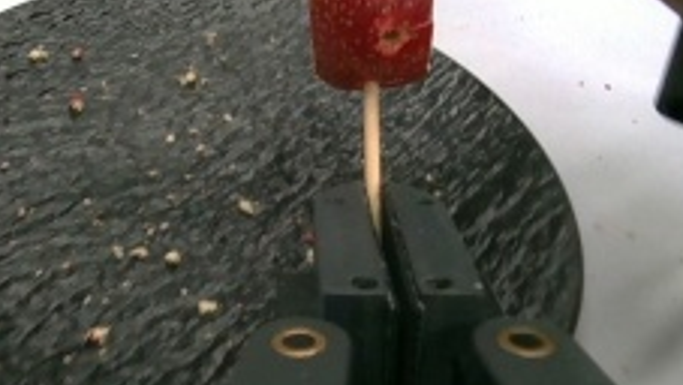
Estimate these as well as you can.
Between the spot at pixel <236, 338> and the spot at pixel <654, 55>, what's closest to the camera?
the spot at pixel <236, 338>
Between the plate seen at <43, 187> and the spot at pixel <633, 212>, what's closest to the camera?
the plate seen at <43, 187>
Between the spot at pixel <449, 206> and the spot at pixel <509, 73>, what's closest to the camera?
the spot at pixel <449, 206>
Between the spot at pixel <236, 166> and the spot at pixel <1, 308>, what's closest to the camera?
the spot at pixel <1, 308>
